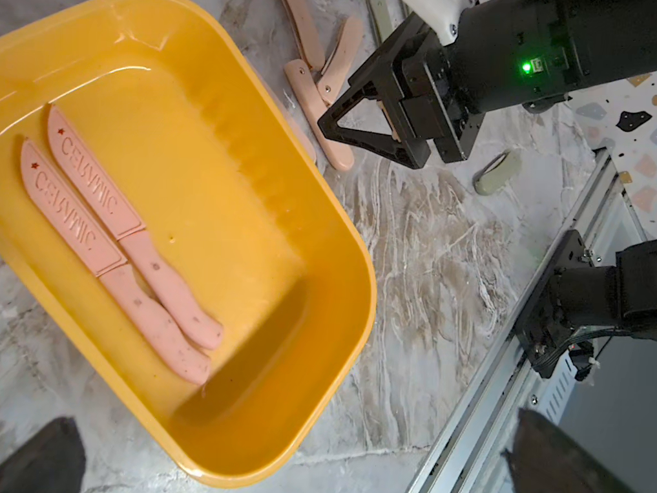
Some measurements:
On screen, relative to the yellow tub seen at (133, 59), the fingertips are lower.
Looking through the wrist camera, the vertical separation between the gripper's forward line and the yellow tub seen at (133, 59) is 30 mm up.
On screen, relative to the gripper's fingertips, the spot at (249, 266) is higher.
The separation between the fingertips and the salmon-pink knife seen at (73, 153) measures 217 mm.
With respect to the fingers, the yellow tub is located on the left.
